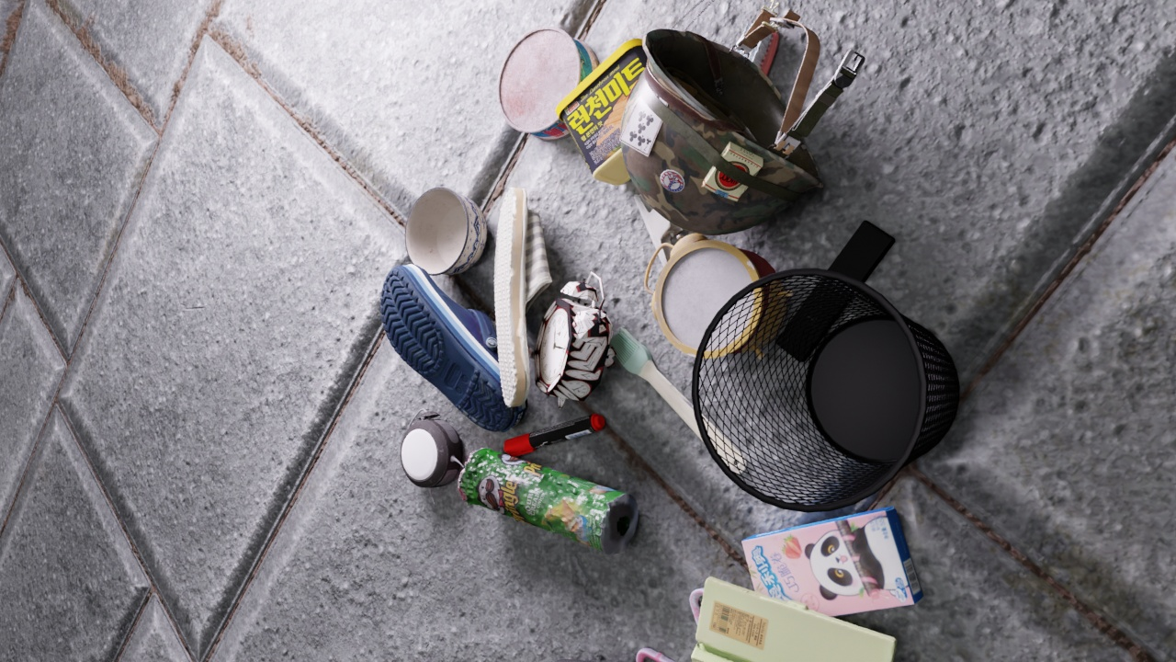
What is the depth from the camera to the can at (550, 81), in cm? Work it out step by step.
Opposite edges: (565, 31), (521, 132)
Physical span across the view ≈ 13.6 cm
Apparent span = √((565 − 521)² + (132 − 31)²) = 110 px
Focal length ≈ 840 px
Depth = focal length × physical span ÷ apparent span = 840 × 13.6 ÷ 110 = 103.9 cm
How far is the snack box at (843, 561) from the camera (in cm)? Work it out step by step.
Opposite edges: (752, 586), (909, 553)
Physical span across the view ≈ 15.5 cm
Apparent span = √((909 − 752)² + (586 − 553)²) = 160 px
Depth = focal length × physical span ÷ apparent span = 840 × 15.5 ÷ 160 = 81.4 cm
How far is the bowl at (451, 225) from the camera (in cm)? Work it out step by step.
Opposite edges: (446, 187), (446, 275)
Physical span across the view ≈ 11.6 cm
Apparent span = 275 − 187 = 88 px
Depth = focal length × physical span ÷ apparent span = 840 × 11.6 ÷ 88 = 110.7 cm
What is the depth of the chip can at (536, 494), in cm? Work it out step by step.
Opposite edges: (460, 471), (636, 529)
Physical span across the view ≈ 21.7 cm
Apparent span = √((636 − 460)² + (529 − 471)²) = 185 px
Depth = focal length × physical span ÷ apparent span = 840 × 21.7 ÷ 185 = 98.5 cm
